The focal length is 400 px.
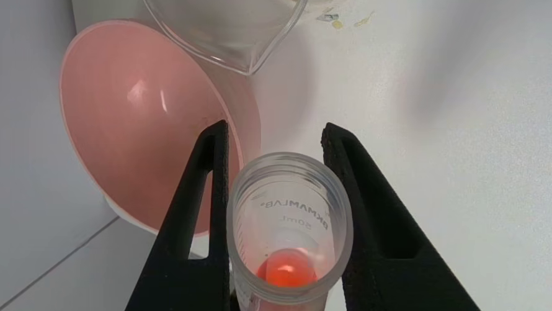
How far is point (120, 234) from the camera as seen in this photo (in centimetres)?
47.0

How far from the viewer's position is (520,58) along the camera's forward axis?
0.215 meters

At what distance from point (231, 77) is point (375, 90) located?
9.1 centimetres

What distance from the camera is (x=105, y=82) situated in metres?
0.279

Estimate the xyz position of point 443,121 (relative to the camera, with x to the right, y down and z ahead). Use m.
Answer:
(0.099, -0.020, 0.247)

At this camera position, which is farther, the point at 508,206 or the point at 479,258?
the point at 479,258

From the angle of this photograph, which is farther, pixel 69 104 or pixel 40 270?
pixel 40 270

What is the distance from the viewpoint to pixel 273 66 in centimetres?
27.9

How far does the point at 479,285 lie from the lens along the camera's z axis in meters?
0.287

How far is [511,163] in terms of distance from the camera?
0.791ft

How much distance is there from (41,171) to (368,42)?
0.296 meters

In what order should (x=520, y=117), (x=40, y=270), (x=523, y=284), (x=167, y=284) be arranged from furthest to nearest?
(x=40, y=270), (x=523, y=284), (x=520, y=117), (x=167, y=284)

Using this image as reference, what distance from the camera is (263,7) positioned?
25.8 cm

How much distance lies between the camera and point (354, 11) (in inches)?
9.37

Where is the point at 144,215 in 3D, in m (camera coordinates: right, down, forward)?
(-0.099, 0.045, 0.293)

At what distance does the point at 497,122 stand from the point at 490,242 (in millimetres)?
83

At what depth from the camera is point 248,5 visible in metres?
0.261

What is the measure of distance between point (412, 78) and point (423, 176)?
6.6 cm

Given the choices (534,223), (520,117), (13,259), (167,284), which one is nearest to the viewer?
(167,284)

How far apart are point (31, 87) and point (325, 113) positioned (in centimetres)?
23.9

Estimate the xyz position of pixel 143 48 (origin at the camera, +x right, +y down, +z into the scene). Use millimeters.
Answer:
(-92, -74, 268)

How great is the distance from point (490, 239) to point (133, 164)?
0.259 meters

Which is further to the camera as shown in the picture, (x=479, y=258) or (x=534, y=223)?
(x=479, y=258)
